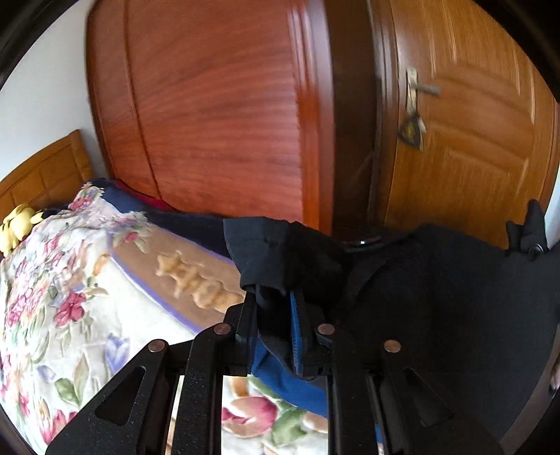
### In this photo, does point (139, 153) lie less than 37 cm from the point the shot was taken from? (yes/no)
No

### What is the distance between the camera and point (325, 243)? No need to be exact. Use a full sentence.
Point (325, 243) sits 14 cm from the camera.

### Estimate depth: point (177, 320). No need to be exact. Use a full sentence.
The distance between the camera and point (177, 320) comes out to 33 cm.

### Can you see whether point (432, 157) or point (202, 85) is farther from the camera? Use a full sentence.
In terms of distance to the camera, between point (432, 157) and point (202, 85) the larger belongs to point (432, 157).

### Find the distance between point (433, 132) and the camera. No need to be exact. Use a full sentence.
Seen from the camera, point (433, 132) lies at a depth of 55 cm.

